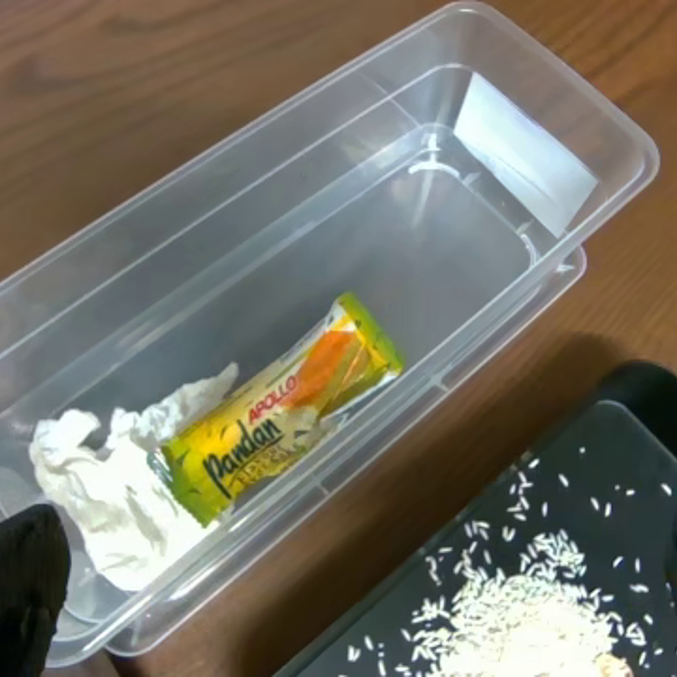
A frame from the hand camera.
fingertips to the small yellow-green printed snack wrapper located at 267,425, forward component along the approach axis only? Tell me briefly.
=> Around 18.6 cm forward.
gripper pushed 40 cm where it points... still short of the black tray located at 644,440? Return a boolean.
=> False
Looking at the image, does the small yellow-green printed snack wrapper located at 267,425 sit to the right of the end effector? Return a boolean.
=> False
is the black tray located at 644,440 left of the jaws
Return a boolean.
=> False
